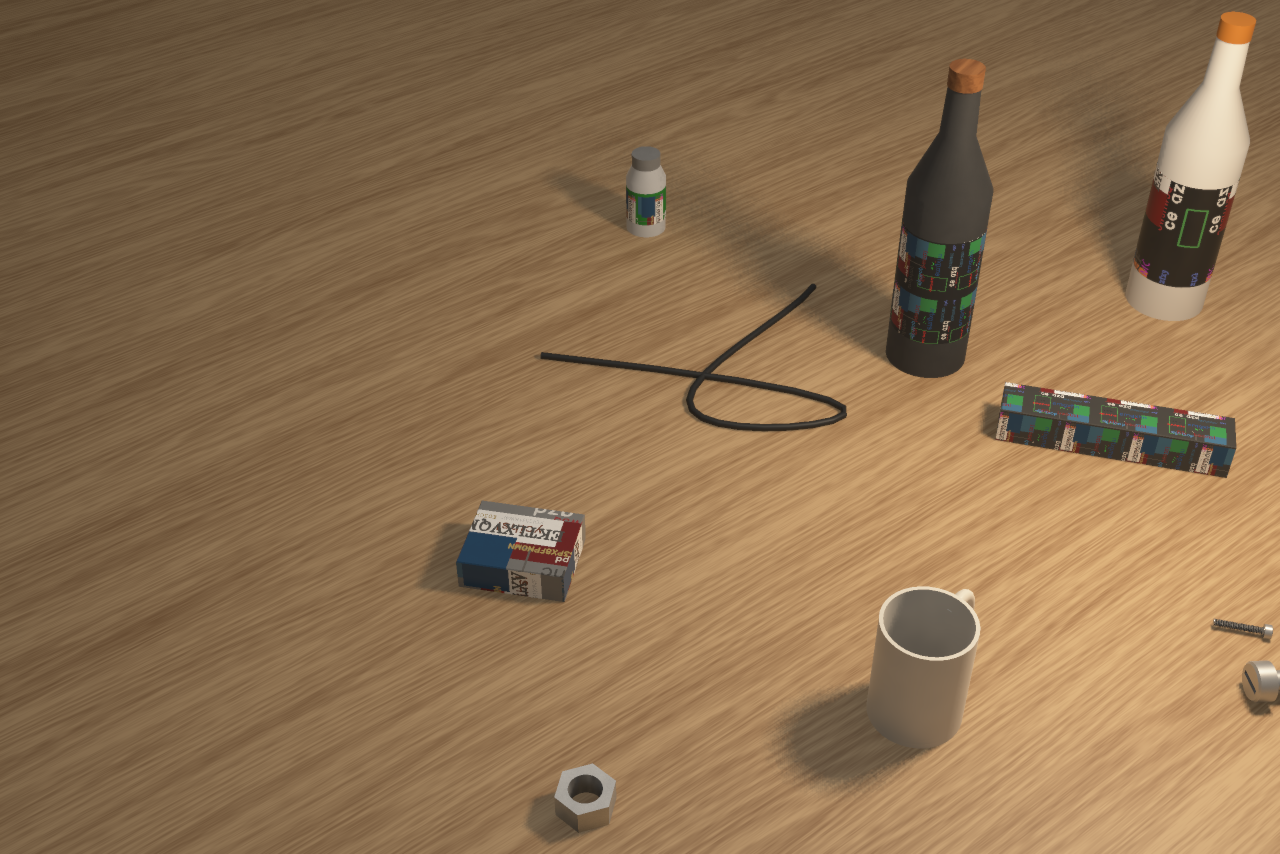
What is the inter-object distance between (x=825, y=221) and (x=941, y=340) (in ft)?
0.956

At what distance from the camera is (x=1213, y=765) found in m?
1.085

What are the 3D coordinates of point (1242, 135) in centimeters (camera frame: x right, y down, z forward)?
(55.2, -26.7, 138.6)

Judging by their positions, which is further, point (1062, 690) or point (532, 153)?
point (532, 153)

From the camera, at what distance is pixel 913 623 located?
43.74 inches

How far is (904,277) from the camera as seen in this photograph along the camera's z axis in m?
1.383

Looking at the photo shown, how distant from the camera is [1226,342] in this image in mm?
1475

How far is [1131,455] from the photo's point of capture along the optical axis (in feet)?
4.374

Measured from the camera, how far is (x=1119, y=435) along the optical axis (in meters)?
1.323

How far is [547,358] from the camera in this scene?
1.452 meters

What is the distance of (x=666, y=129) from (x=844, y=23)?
0.377 metres

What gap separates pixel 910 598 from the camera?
3.585 ft

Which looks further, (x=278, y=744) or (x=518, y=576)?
(x=518, y=576)

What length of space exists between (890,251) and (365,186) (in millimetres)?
589

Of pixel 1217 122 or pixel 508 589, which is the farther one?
pixel 1217 122

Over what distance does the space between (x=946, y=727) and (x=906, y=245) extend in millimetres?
470

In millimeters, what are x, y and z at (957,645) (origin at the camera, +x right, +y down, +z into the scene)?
(231, 159, 1103)
